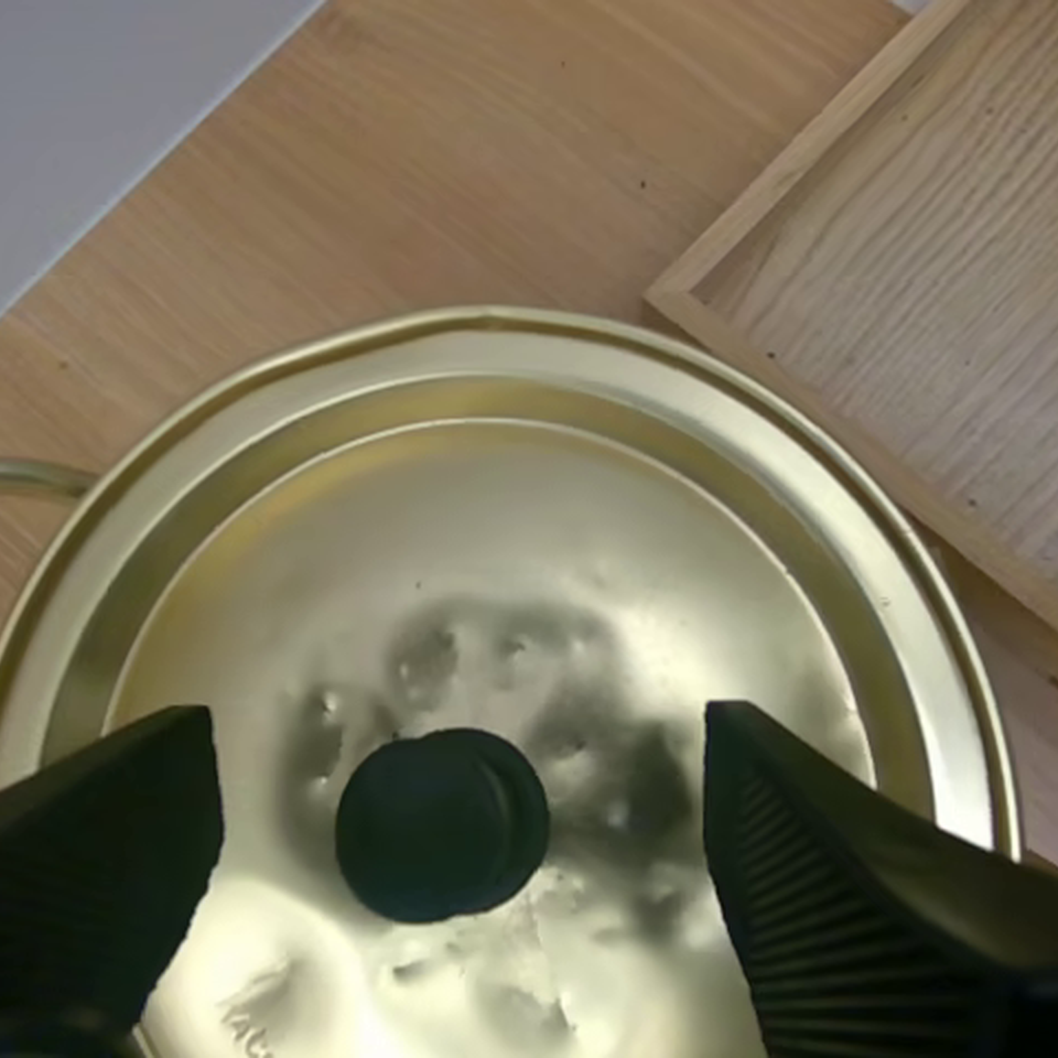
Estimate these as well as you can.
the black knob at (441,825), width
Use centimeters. 2.3cm
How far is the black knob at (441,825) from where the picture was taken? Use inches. 4.3in
